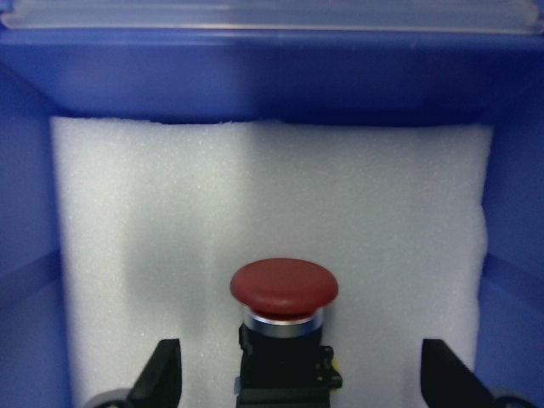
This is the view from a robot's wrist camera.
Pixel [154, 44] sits 11.5 cm from the camera.
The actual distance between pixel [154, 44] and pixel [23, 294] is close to 9.8 cm.
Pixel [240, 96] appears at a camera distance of 14.0 cm.
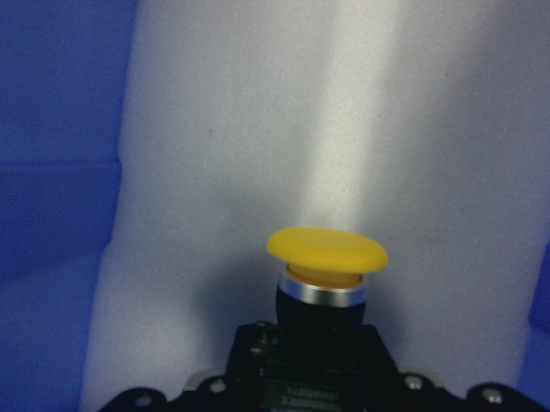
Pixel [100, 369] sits 16.7 cm from the camera.
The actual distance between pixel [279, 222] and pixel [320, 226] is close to 1.6 cm.
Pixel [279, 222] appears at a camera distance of 16.2 cm.
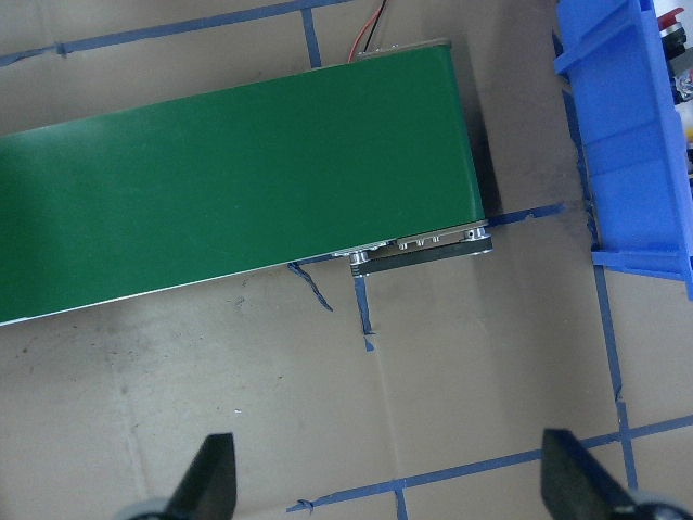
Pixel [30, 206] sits 41.3 cm from the camera.
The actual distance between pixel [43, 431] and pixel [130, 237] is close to 23.1 cm.
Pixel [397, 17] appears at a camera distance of 48.7 cm.
